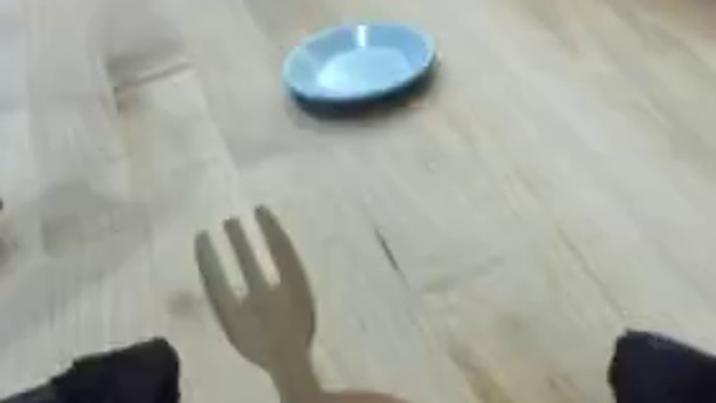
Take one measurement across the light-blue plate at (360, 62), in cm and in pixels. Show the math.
True size ≈ 7.9 cm
Edges: (281, 76), (435, 57)
Apparent size = √((435 - 281)² + (76 - 57)²) = 155 px
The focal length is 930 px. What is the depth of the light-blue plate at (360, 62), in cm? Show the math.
Distance from the camera = focal length × true size / apparent size = 930 × 7.9 / 155 = 47.4 cm
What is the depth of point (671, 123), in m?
0.408
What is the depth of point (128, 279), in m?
0.385
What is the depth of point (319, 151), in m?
0.436
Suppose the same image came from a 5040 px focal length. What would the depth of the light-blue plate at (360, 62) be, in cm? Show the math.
Distance from the camera = focal length × true size / apparent size = 5040 × 7.9 / 155 = 256.9 cm
